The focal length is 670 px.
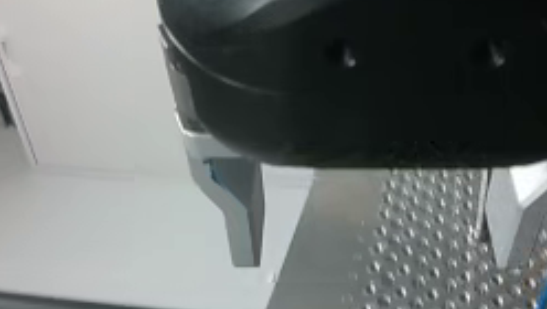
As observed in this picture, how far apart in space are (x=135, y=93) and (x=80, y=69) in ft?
0.473

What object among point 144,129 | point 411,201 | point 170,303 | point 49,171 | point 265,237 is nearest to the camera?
point 411,201

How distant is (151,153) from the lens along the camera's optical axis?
1808mm

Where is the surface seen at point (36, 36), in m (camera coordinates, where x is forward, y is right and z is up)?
(1.702, -0.568, 0.281)

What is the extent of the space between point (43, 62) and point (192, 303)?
28.70 inches

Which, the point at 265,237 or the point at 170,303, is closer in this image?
the point at 170,303

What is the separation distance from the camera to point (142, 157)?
1821mm

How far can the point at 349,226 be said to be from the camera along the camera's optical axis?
0.482 meters

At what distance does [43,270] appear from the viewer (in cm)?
158.6

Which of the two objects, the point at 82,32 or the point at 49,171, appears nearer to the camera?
the point at 82,32

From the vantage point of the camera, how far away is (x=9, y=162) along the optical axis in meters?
2.006

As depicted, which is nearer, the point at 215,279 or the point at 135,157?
the point at 215,279

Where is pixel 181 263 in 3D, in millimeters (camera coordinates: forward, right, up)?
(1568, -213, -255)

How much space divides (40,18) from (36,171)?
48.1 centimetres

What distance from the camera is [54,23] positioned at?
1668 millimetres

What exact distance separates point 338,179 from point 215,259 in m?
1.079

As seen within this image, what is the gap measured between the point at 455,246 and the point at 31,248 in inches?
55.24

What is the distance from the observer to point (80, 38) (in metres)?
1.671

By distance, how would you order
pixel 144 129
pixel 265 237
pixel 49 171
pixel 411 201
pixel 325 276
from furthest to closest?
pixel 49 171
pixel 144 129
pixel 265 237
pixel 411 201
pixel 325 276

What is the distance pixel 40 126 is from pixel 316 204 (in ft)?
4.912

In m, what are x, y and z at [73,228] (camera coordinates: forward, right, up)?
(1.712, -0.496, -0.186)

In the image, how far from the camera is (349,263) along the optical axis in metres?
0.447

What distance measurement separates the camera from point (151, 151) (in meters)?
1.802
